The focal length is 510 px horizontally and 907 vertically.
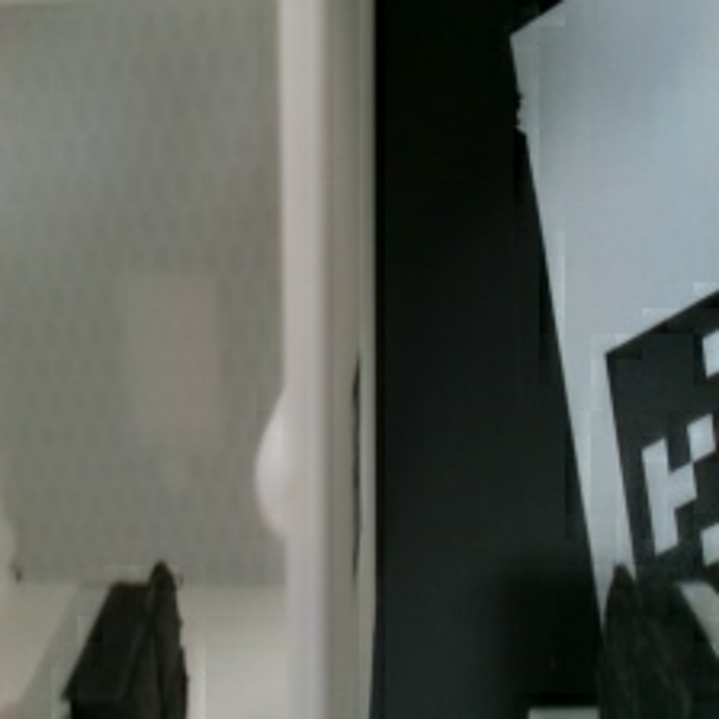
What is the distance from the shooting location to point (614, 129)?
0.421ft

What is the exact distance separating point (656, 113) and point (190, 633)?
142 mm

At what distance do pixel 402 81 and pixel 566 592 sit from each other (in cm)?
9.3

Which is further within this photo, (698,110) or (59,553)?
(59,553)

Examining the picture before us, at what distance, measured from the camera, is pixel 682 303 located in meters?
0.133

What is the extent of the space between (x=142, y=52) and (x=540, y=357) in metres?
0.114

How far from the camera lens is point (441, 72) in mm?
129

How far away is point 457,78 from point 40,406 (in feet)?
0.416

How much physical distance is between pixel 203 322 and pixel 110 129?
37mm

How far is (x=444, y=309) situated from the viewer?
13.7 cm

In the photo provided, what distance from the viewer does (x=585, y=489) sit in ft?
0.463

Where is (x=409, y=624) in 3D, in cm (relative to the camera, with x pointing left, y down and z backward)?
(-1.3, 4.5, -15.0)

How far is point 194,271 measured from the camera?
0.138 metres

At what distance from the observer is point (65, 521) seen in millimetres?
150

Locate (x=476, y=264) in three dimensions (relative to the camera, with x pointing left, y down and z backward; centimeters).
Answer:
(-3.0, -1.3, -13.5)

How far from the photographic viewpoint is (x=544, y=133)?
13.0cm

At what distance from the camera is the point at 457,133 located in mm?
131

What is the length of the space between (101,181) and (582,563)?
0.145 m

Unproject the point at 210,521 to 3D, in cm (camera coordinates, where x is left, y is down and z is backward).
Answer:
(4.5, 2.7, -14.7)
